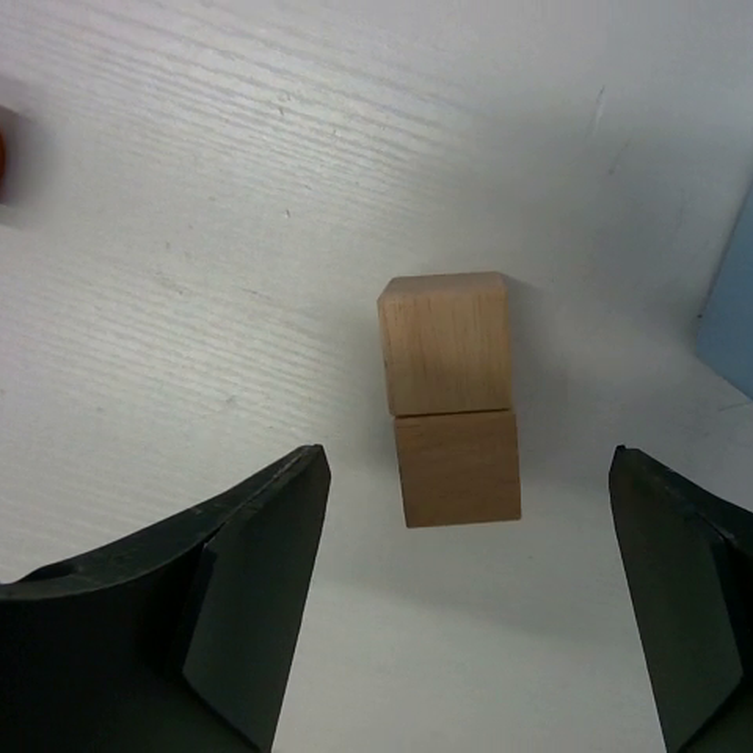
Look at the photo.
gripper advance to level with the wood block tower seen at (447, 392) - 0.009 metres
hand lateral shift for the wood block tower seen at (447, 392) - left 0.004 metres
